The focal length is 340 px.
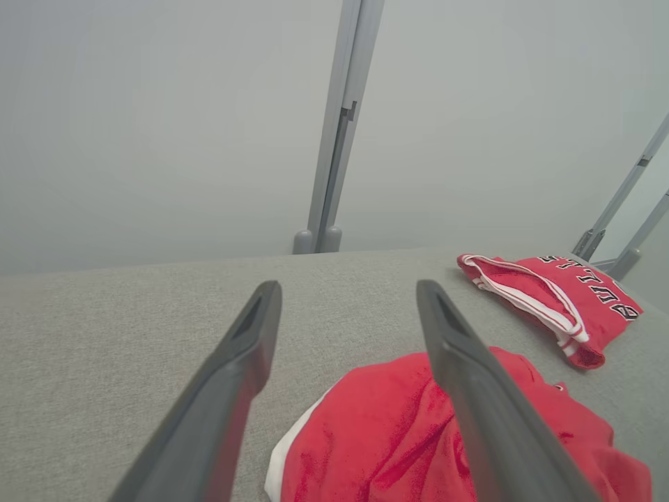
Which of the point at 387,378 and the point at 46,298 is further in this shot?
the point at 46,298

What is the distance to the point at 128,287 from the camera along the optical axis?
0.35m

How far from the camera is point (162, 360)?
27.2 centimetres

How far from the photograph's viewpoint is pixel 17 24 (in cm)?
41.1

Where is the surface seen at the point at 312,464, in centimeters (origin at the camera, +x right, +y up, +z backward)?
(-1.2, -12.1, -19.8)

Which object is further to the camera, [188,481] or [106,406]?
[106,406]

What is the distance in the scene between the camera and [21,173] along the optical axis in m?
0.51

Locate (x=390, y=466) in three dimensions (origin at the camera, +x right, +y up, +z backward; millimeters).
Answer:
(30, -116, -185)

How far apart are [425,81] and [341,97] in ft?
0.57

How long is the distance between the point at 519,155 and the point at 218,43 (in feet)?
2.40

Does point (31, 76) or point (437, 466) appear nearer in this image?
point (437, 466)

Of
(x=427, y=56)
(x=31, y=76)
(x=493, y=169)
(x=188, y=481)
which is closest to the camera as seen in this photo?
(x=188, y=481)

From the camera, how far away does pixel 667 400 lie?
1.069 ft

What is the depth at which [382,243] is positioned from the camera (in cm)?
87.1

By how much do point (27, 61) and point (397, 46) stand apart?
539 millimetres

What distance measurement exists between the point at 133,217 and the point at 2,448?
0.46 m

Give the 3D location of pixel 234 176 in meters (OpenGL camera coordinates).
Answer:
(-0.177, 0.131, -0.626)

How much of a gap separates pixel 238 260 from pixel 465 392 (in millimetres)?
376

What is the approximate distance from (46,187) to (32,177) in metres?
0.02

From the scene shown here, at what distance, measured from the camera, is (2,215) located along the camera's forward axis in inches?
20.78

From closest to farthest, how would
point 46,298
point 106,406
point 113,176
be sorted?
point 106,406, point 46,298, point 113,176

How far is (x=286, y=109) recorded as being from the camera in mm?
588

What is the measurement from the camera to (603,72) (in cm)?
77.3
